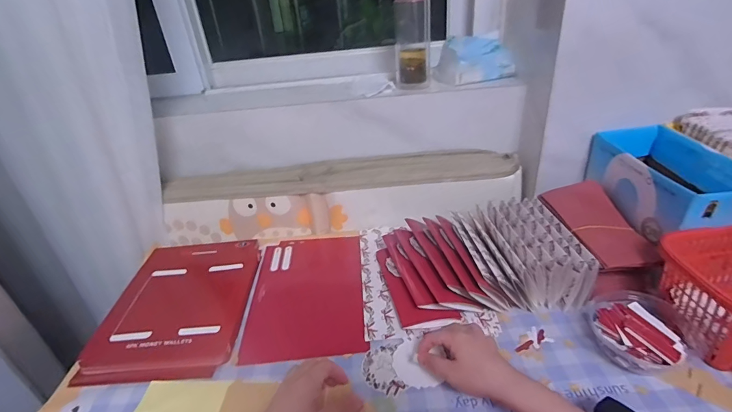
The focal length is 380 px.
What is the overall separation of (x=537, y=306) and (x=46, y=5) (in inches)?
30.89

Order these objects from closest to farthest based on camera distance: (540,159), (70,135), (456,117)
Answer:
1. (70,135)
2. (540,159)
3. (456,117)

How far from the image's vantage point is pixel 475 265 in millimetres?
534

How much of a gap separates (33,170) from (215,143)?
28.8 centimetres

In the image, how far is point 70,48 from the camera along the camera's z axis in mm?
540

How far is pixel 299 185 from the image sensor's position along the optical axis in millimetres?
702

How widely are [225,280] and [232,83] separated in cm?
48.3

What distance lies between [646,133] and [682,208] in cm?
23.7

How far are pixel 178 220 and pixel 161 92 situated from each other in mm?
272

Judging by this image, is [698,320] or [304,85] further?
[304,85]

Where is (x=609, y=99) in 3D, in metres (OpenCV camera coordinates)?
(0.393, -0.172, 0.619)

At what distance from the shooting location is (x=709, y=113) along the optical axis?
0.61 metres

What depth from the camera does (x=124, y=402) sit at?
18.58 inches

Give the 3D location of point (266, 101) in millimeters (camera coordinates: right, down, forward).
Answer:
(-218, -228, 837)

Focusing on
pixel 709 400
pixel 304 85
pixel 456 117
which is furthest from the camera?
pixel 304 85

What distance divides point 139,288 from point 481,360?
21.16 inches

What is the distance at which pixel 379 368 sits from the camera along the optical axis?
47.9 cm

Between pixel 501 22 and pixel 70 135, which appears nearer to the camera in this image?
pixel 70 135

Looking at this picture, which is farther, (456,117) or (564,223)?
(456,117)

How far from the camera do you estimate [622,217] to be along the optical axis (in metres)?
0.59

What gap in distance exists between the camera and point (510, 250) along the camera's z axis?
0.55 m

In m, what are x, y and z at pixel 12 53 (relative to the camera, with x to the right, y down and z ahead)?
(-0.486, -0.210, 0.527)

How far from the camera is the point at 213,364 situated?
497 mm
